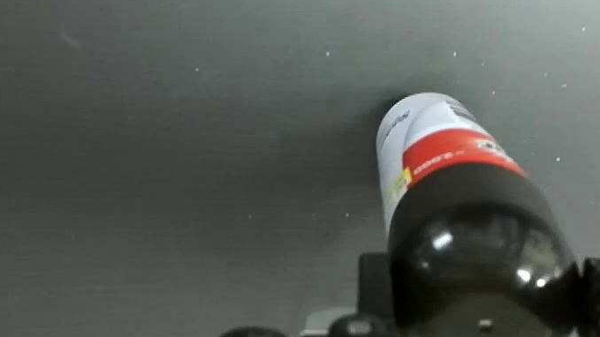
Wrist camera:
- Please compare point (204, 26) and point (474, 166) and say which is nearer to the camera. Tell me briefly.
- point (474, 166)
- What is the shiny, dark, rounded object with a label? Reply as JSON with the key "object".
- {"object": "bottle"}
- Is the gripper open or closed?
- The gripper looks open, with its parts spread apart at the bottom edge.
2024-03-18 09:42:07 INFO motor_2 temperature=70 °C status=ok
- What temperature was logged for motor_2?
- The logged temperature for motor_2 was 70 °C.
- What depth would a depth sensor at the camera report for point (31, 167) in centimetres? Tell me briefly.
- 37.0 centimetres, roughly.
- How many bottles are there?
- Just one
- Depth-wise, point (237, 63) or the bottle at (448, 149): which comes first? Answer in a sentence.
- The closer one is the bottle at (448, 149).
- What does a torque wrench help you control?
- How tightly a bolt is turned
